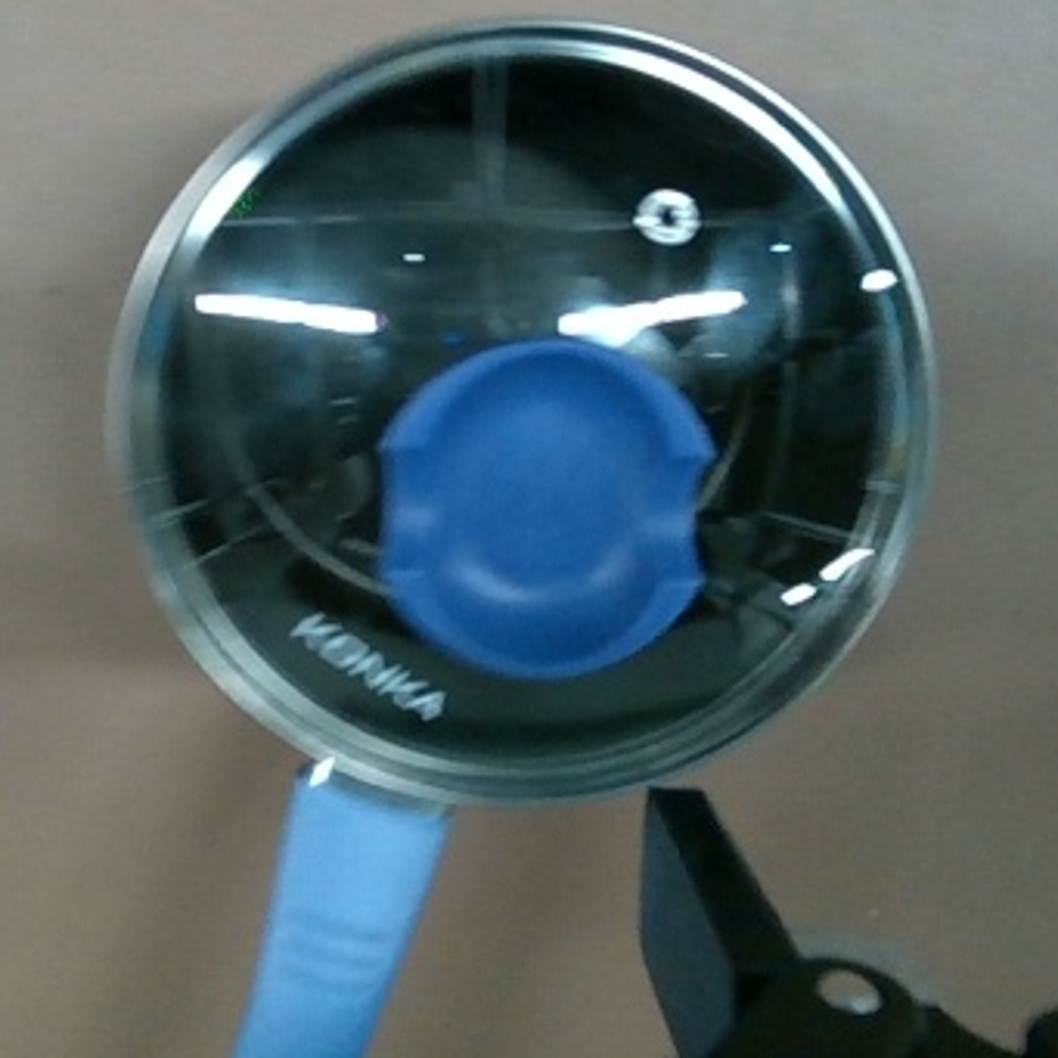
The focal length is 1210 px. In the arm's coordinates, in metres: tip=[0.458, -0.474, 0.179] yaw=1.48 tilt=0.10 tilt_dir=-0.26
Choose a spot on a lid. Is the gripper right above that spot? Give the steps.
Lid: pixel (519, 420)
Where the gripper would land: (325, 611)
Offset right in the image: about 0.038 m
Offset up in the image: about 0.049 m
Image right, in the arm's axes = (cos(yaw), sin(yaw)) = (cos(1.48), sin(1.48)) = (0.091, 0.996)
Image up, in the arm's axes = (-sin(yaw), cos(yaw)) = (-0.996, 0.091)
Move = offset right * image right + offset up * image up = 0.038 * (0.091, 0.996) + 0.049 * (-0.996, 0.091) = (-0.045, 0.042) m
Target = tip + move = (0.458, -0.474) + (-0.045, 0.042) = (0.413, -0.432) m
Length of the move = sqrt((-0.045)^2 + 0.042^2) = 0.062 m
Lined up (within 0.02 m)? 0.062 >= 0.02, so no
